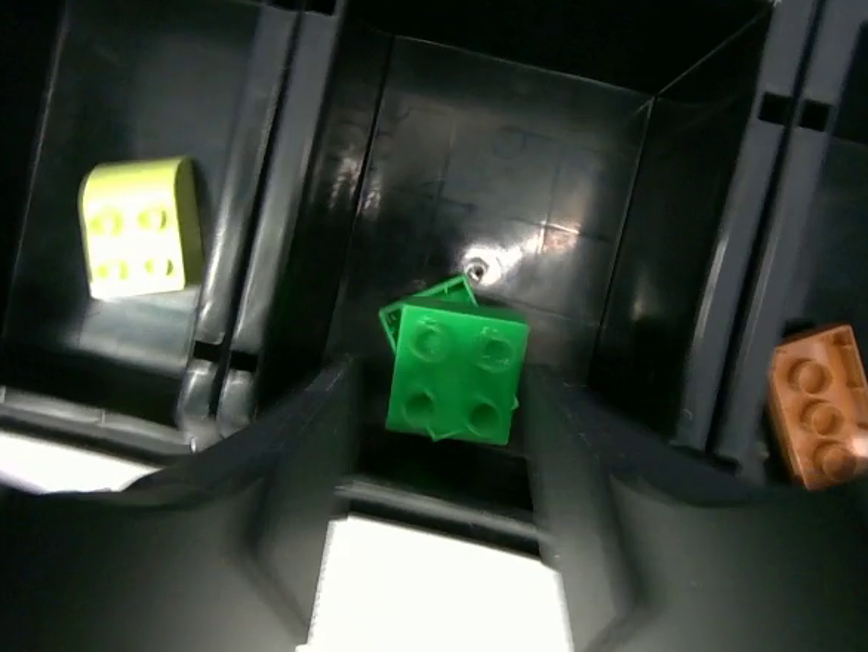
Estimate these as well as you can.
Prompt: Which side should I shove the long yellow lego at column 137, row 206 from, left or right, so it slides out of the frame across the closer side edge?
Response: right

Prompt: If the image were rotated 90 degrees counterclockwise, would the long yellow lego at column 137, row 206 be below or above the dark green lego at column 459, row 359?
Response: below

